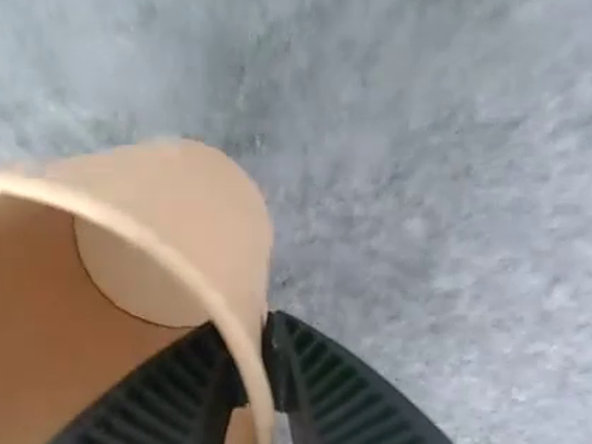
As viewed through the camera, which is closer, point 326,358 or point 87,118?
point 326,358

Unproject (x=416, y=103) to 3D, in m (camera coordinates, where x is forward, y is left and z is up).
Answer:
(0.224, -0.043, 0.042)

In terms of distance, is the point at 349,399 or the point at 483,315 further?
the point at 483,315

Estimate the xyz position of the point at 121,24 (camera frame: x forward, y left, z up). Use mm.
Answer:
(218, 59, 67)

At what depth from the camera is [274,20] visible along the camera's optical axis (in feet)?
0.712

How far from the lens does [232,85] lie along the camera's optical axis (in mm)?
223

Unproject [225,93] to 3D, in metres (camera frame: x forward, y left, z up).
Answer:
(0.224, 0.025, 0.045)

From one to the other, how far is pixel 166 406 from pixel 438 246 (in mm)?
158

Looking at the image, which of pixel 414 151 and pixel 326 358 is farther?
pixel 414 151

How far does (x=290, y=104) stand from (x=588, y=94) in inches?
4.13

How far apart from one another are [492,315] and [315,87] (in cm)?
11.1

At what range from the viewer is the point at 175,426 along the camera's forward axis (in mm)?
96

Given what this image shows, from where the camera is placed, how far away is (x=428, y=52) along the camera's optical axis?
0.719ft

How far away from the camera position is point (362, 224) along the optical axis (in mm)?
236

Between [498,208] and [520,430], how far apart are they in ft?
0.312

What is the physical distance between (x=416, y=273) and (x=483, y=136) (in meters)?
0.056

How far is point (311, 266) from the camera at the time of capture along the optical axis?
241mm

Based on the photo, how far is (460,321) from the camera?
0.246 m

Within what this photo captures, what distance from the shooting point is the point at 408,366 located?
0.251 metres

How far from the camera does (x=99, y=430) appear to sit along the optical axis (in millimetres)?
92

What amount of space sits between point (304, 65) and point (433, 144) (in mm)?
54
